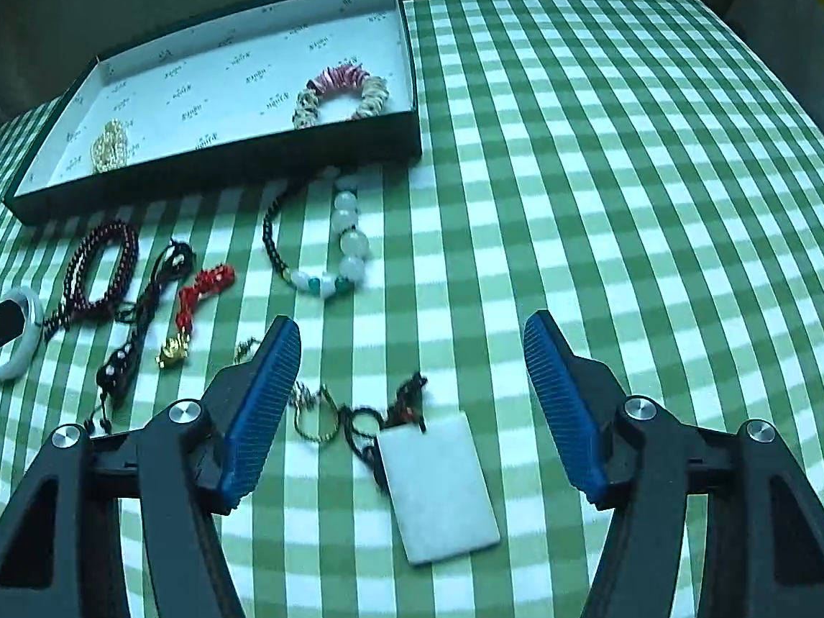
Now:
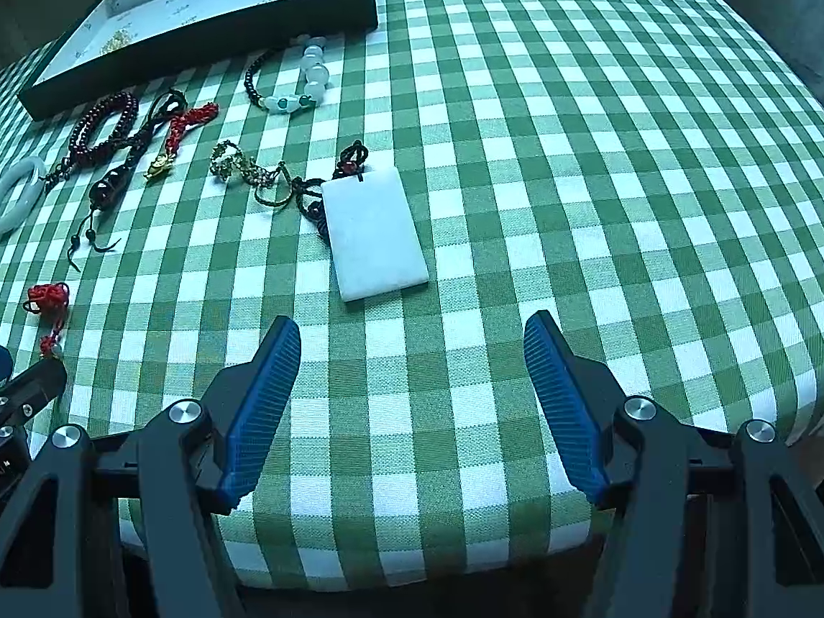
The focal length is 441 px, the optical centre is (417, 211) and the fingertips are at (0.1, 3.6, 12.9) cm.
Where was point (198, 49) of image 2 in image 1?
[204, 174]
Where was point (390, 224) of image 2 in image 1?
[460, 487]
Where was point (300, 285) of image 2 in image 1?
[360, 537]
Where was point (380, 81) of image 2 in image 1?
[431, 254]
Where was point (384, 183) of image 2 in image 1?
[451, 436]
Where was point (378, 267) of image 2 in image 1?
[446, 532]
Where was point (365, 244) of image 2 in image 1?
[432, 508]
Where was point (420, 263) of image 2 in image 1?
[491, 522]
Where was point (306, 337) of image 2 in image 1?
[370, 585]
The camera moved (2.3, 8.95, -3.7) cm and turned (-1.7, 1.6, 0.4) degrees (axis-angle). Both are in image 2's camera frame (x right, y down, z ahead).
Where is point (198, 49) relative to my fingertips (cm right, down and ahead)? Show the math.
Same point in image 1: (204, 174)
Lens distortion: too large to triangulate
Depth ~ 27.3 cm
Right of the camera ~ -15.8 cm
Down from the camera ~ -11.7 cm
From the fingertips = (right, down, depth) - fingertips = (-15.8, -11.7, 27.3) - (0.1, 3.6, 12.9) = (-15.9, -15.3, 14.4) cm
Is that point where the fingertips would close? no
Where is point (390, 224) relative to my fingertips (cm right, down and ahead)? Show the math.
Same point in image 1: (460, 487)
Lens distortion: too large to triangulate
Depth ~ 17.5 cm
Right of the camera = (x - centre x) * depth / focal length = (390 - 417) * 17.5 / 441 = -1.1 cm
Down from the camera = (y - centre y) * depth / focal length = (224 - 211) * 17.5 / 441 = 0.5 cm
From the fingertips = (right, down, depth) - fingertips = (-1.1, 0.5, 17.5) - (0.1, 3.6, 12.9) = (-1.2, -3.1, 4.6) cm
Is that point where the fingertips would close? no
